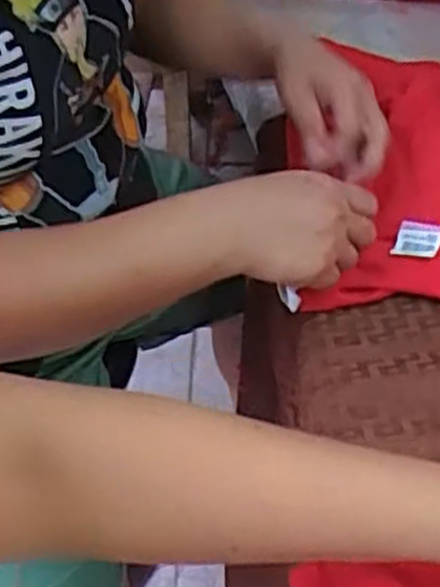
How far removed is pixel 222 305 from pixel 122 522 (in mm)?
536

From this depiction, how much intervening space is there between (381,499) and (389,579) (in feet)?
0.347

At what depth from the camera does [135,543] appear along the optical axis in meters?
0.363

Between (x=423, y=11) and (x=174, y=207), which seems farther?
(x=423, y=11)

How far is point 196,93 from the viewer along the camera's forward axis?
1742 mm

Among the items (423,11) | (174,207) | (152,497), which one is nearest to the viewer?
(152,497)

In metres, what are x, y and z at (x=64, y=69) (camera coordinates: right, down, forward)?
(-0.107, -0.154, 0.584)

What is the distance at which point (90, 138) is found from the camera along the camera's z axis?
0.646 meters

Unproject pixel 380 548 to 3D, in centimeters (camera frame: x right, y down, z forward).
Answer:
(7.1, 11.2, 36.2)

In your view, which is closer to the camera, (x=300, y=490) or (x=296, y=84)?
(x=300, y=490)

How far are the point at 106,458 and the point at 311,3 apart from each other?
2.329 feet

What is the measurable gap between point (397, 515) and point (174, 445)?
0.333 ft

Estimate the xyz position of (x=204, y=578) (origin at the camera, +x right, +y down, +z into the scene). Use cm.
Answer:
(-2.1, 39.3, 114.0)

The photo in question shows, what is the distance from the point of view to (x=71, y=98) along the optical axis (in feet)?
1.926

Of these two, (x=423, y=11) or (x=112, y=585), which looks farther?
(x=423, y=11)

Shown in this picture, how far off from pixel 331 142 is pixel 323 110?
0.081 feet

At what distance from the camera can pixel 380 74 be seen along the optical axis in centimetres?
75.9

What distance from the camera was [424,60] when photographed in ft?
2.691

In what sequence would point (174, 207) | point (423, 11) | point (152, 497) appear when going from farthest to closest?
point (423, 11) → point (174, 207) → point (152, 497)

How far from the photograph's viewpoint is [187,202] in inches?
20.71

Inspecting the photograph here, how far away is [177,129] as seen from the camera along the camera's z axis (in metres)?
1.451

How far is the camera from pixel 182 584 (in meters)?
1.137

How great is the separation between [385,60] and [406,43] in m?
0.063
